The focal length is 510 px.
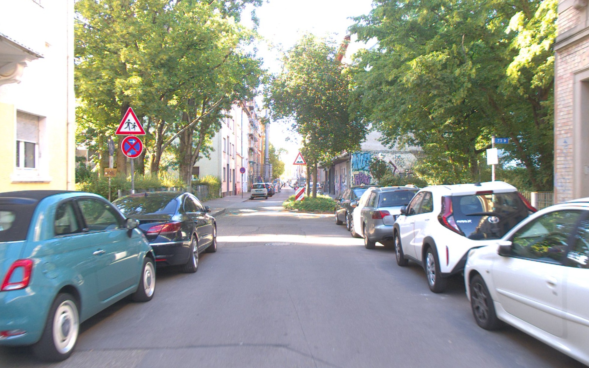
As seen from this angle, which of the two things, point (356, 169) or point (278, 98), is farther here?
point (356, 169)

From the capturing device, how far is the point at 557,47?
10.8 meters

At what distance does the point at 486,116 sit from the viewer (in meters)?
20.1

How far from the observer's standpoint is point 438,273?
23.6 feet

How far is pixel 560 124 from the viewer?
35.7ft

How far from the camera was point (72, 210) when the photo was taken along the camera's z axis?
5.28 metres

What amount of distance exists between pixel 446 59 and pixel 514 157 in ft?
13.3

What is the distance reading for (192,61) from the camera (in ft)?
69.0

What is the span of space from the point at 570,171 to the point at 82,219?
372 inches

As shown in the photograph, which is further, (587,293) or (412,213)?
(412,213)

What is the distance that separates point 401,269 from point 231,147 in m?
49.0

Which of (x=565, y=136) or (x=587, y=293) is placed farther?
(x=565, y=136)

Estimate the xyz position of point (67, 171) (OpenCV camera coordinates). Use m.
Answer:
(-6.32, -0.34, 14.40)

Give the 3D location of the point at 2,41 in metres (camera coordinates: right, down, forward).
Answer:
(-5.27, -2.45, 9.33)

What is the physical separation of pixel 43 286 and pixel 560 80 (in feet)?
34.7

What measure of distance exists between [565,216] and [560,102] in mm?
7549

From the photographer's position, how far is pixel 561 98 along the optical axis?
35.7 feet

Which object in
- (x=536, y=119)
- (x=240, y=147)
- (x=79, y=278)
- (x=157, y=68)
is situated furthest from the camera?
(x=240, y=147)

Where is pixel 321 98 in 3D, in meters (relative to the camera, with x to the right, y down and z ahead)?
(1.50, -4.46, 28.07)

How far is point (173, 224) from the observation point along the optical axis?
8420 mm

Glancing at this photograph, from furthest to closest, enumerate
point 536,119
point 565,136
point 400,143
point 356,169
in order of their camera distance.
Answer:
point 356,169 > point 400,143 > point 536,119 > point 565,136

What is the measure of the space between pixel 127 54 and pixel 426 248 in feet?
42.6

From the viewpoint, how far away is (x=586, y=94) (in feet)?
33.1
